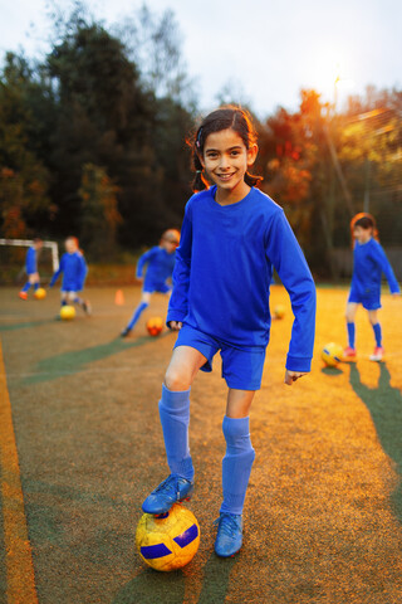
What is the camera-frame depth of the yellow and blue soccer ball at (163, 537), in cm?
214.3
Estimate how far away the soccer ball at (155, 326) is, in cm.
836.7
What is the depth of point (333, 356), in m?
5.957
